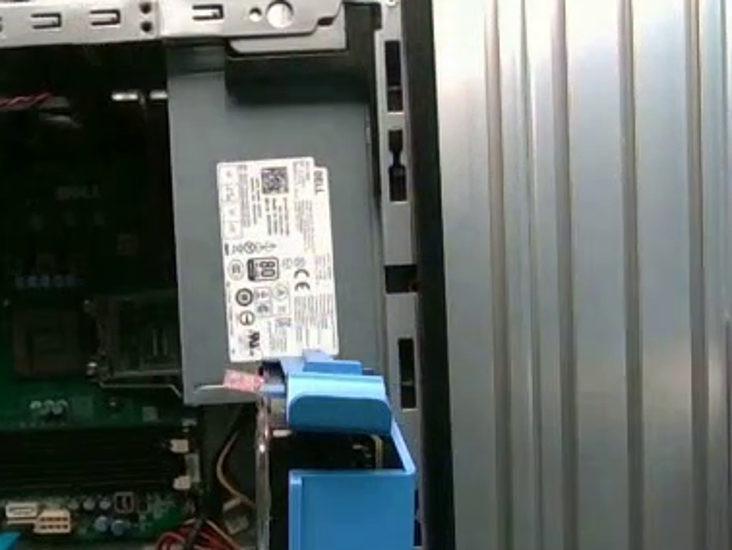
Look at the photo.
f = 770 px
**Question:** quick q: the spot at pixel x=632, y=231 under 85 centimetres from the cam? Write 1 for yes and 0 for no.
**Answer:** 1

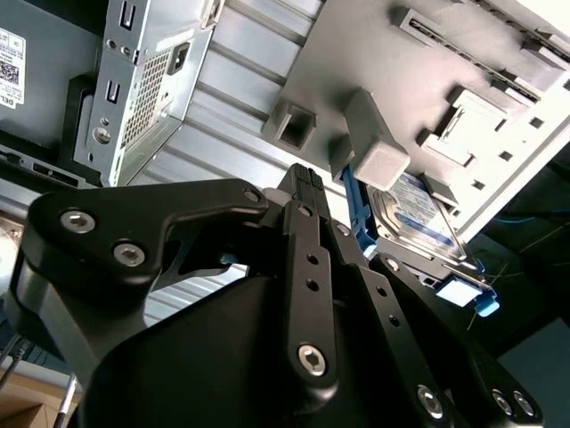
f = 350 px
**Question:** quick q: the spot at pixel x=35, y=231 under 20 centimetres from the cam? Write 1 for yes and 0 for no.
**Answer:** 1

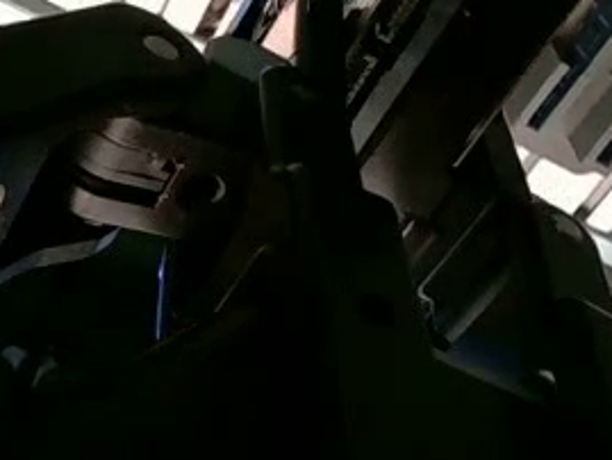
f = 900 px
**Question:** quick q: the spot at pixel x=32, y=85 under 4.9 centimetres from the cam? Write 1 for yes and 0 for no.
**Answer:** 0

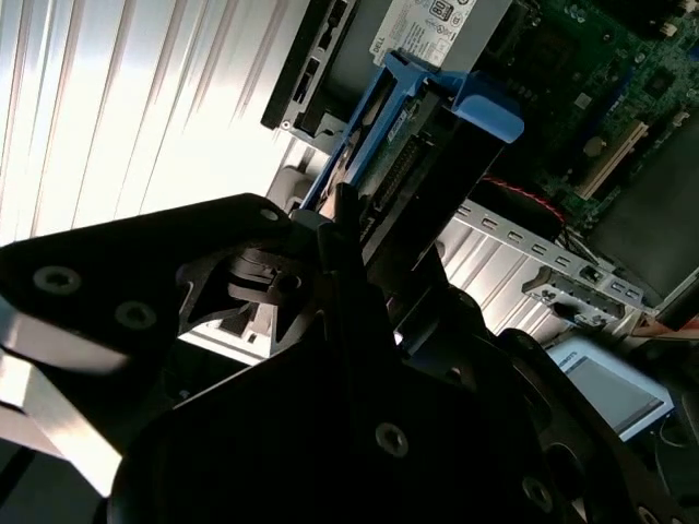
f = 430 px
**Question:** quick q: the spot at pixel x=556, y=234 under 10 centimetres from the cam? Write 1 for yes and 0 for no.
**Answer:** 0

